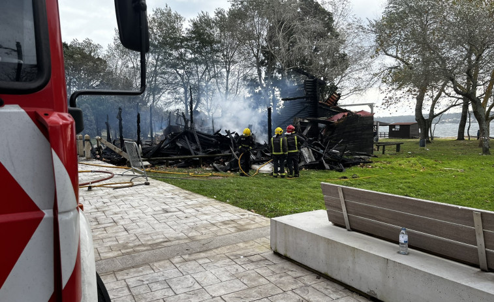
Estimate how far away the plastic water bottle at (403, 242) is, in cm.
296.3
